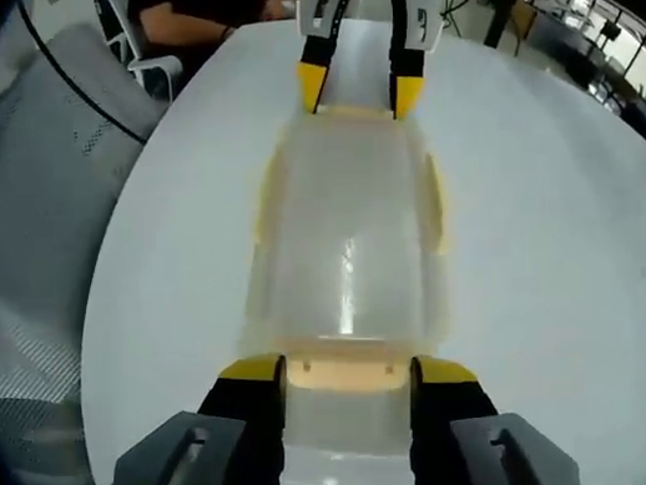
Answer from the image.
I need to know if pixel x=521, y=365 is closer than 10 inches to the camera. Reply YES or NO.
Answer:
YES
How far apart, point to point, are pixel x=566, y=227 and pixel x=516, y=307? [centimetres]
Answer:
Around 10.6 centimetres, point to point.
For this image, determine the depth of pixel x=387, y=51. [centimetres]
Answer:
It's roughly 26.8 centimetres from the lens.
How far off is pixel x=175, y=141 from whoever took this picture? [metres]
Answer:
Pixel x=175, y=141 sits about 0.207 metres away.
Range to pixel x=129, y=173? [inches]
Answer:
The depth is 8.0 inches.
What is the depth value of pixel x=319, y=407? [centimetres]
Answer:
Depth: 11.9 centimetres.
